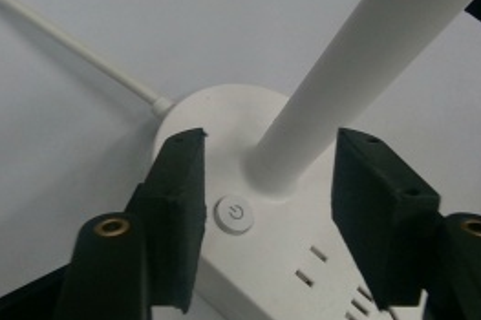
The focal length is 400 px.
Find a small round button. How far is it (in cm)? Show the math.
Pixel: (233, 213)
Endpoints: (214, 214), (253, 214)
Apparent span = 253 - 214 = 39 px
Actual span: about 1.6 cm
Depth = focal length * actual span / apparent span = 400 * 1.6 / 39 = 16.4 cm
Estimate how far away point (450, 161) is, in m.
0.271
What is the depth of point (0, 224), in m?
0.155
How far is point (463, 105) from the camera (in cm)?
31.5
